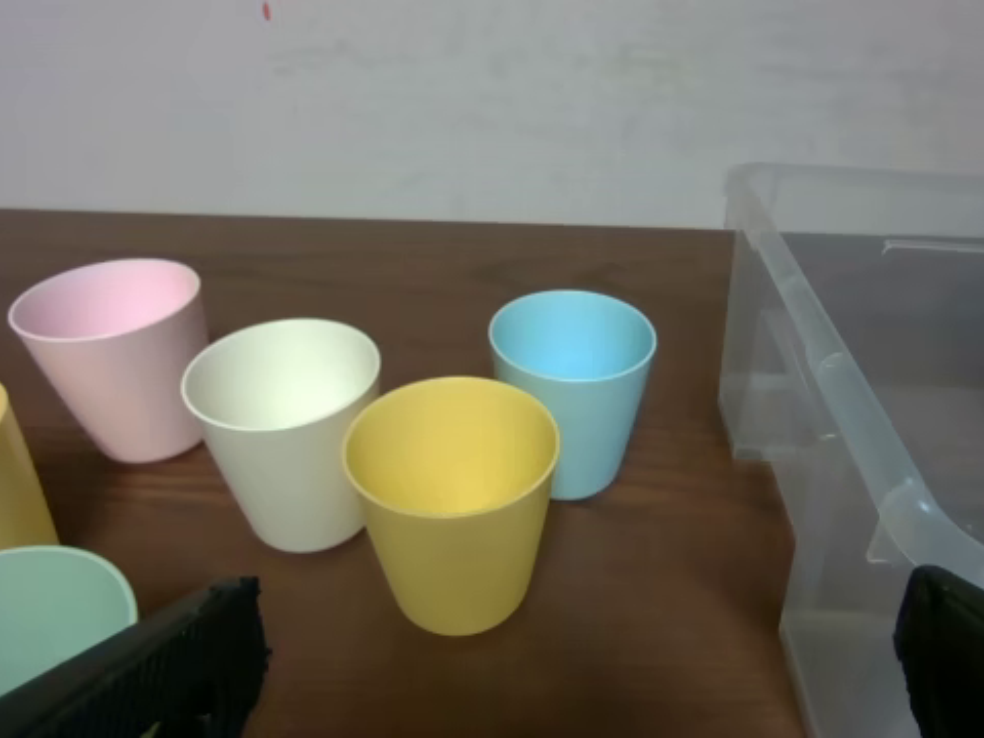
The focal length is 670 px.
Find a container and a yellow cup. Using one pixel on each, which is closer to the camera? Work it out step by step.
Container: pixel (929, 285), depth: about 37.6 cm
Yellow cup: pixel (452, 443), depth: about 27.9 cm
Compare the depths: 27.9 < 37.6
Closer: yellow cup
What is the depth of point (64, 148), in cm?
55.3
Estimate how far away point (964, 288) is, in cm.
37.6
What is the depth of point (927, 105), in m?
0.555
